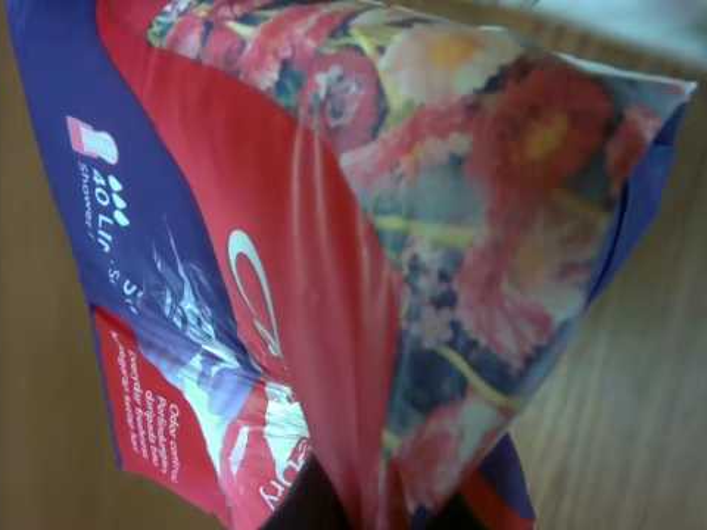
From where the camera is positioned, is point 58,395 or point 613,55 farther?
point 58,395

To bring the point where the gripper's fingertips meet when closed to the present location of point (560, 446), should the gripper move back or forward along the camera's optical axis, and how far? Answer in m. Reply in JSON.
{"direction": "forward", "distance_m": 0.130}

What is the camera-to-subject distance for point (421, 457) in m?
0.061

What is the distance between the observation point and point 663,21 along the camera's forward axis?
7.36 inches

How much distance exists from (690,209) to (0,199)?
46.5 cm

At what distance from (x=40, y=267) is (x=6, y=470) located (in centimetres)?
19.6

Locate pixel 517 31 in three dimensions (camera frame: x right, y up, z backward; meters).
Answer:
(0.074, 0.105, -0.211)

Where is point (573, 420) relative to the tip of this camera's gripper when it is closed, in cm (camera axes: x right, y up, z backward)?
(10.0, -3.9, -12.6)

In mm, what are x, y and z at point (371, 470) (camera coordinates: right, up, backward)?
(3, -27, -63)

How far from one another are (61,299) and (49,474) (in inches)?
6.11

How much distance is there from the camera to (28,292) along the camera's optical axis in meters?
0.389

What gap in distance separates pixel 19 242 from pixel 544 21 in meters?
0.401

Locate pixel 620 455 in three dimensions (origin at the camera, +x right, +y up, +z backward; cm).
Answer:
(12.3, -8.8, -21.4)

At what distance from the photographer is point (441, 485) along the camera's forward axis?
61 mm

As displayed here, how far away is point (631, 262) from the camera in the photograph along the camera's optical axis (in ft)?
0.667

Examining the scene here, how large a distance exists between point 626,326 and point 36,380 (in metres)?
0.430

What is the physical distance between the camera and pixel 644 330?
0.668ft

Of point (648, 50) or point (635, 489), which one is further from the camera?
point (635, 489)

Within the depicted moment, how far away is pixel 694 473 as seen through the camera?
0.202m

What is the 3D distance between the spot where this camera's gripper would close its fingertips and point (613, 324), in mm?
160

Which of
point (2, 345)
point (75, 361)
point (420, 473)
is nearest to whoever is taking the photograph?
point (420, 473)

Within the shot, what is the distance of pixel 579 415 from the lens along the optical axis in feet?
0.720

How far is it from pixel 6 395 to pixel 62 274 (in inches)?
5.42

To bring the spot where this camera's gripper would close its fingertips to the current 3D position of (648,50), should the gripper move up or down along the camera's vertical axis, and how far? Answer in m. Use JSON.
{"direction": "up", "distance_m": 0.123}

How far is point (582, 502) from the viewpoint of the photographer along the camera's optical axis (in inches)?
8.81

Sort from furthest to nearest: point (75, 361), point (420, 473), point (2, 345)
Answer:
1. point (2, 345)
2. point (75, 361)
3. point (420, 473)
